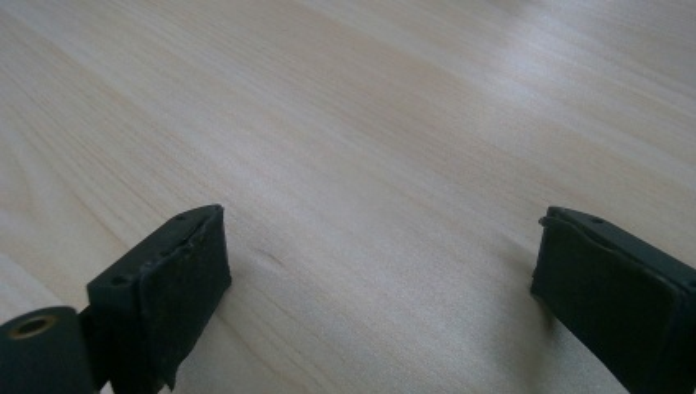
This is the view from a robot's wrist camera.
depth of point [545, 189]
The depth is 11.4cm.

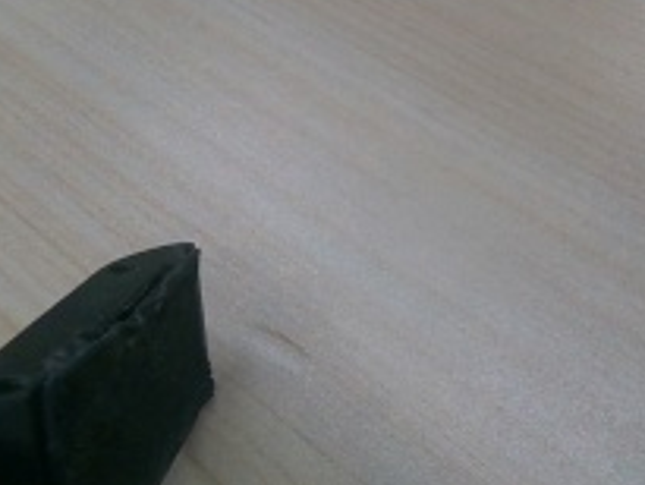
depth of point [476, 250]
The depth is 11.0cm.

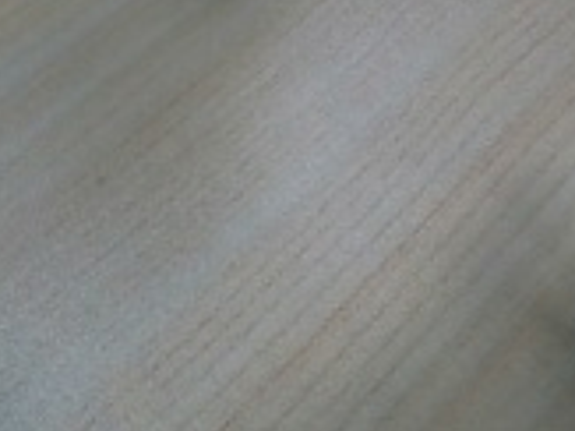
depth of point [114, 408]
The depth is 9.3cm.

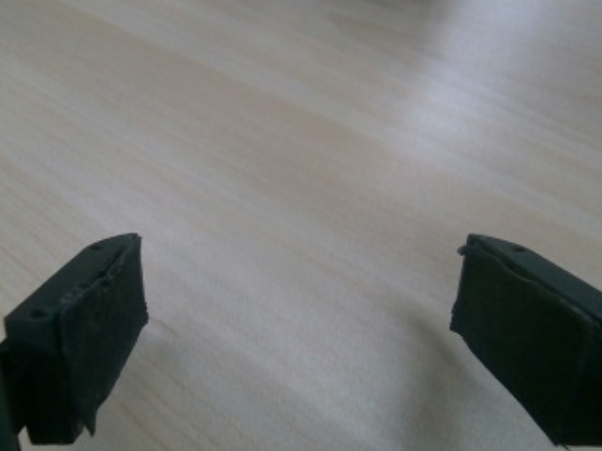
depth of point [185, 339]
The depth is 10.7cm.

